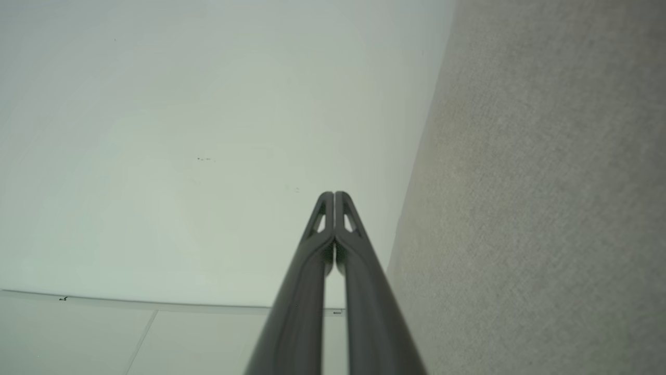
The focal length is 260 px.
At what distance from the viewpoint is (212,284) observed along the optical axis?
883 millimetres

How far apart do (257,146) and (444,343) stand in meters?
0.560

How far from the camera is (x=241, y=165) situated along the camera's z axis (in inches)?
26.74

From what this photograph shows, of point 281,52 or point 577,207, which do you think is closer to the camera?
point 577,207

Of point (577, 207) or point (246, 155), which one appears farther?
point (246, 155)

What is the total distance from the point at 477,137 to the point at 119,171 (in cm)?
85.0

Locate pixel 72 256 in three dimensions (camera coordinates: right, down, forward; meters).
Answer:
(-0.935, 0.264, 0.871)

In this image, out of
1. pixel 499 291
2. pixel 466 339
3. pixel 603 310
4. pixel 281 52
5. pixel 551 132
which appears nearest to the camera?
pixel 603 310

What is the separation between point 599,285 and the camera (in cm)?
12.2

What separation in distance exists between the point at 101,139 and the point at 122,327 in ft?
1.974

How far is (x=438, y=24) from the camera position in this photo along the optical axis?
1.628 feet

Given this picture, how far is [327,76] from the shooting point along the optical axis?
0.557 metres

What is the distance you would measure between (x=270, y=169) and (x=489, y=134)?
560 millimetres

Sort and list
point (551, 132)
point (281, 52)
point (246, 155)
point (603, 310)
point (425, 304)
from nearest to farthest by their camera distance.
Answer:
point (603, 310) < point (551, 132) < point (425, 304) < point (281, 52) < point (246, 155)

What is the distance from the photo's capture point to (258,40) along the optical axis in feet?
1.712

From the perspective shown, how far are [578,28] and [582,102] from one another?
0.141 ft

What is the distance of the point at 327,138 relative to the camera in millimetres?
635

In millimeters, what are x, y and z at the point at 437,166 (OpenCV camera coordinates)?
(130, -21, 312)

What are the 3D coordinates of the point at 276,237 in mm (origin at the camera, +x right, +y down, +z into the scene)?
(-171, 165, 783)

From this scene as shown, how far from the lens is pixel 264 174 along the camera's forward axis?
2.275ft

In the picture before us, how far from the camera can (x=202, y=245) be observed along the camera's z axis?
81.2 cm

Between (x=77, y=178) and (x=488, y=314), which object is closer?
(x=488, y=314)

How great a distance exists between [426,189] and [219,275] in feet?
2.583
